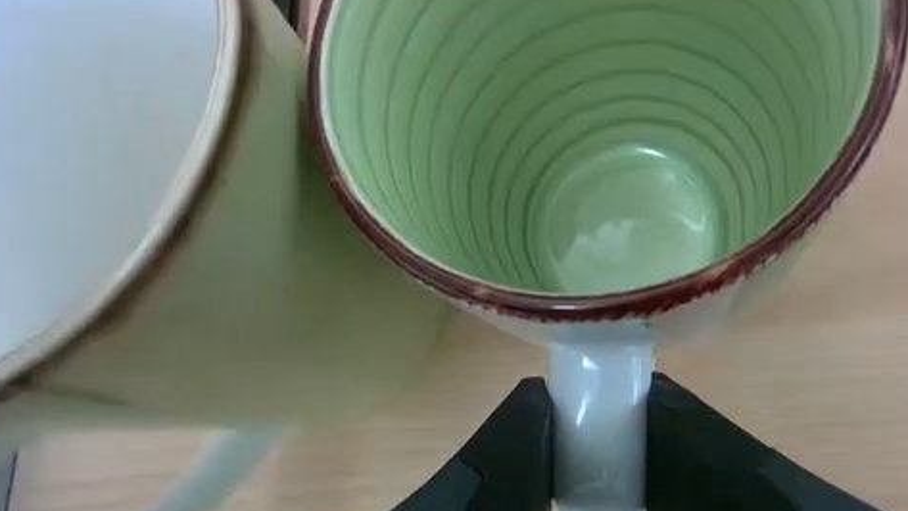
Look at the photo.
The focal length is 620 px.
Which would be closer to the fingertips, the mug at 154,287 or the handle at 597,369? Tell me briefly.
It's the handle that's closer.
